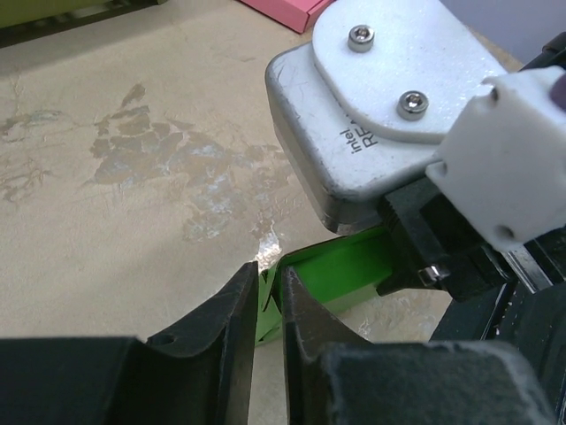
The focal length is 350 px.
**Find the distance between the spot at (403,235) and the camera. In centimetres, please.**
Around 6.6 cm

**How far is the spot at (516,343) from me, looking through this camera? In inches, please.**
Around 10.9 in

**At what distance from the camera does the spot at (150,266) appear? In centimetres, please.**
Around 23.9 cm

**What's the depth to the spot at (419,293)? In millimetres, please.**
Around 284 mm

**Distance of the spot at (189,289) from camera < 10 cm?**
No

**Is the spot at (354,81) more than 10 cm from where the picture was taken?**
No

